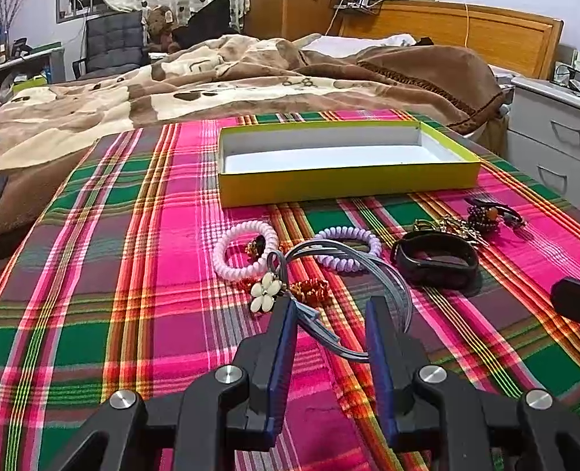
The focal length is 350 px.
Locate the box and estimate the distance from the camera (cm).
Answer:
[338, 181], 32.8 cm

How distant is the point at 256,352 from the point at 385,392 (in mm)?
37

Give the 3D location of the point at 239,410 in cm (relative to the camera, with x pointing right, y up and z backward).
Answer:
(-1.3, -4.1, -7.5)

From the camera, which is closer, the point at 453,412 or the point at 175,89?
the point at 453,412

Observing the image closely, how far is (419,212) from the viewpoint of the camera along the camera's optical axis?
12.57 inches

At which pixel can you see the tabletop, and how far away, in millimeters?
(107, 273), 247 millimeters

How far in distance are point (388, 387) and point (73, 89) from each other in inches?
64.34

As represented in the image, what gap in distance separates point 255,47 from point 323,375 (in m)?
1.550

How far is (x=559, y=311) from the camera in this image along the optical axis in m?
0.127

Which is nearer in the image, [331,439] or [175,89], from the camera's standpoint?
[331,439]

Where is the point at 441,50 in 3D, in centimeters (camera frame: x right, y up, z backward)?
(48.0, 60.1, -95.6)

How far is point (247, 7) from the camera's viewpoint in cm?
234.6

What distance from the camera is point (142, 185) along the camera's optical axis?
37.2 cm

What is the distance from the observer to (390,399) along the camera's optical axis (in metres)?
0.074

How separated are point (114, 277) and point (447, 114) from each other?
0.919m

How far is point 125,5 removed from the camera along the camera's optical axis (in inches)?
78.57

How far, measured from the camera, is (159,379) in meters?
0.175

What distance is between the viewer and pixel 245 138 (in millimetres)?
440

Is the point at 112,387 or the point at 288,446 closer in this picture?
the point at 288,446
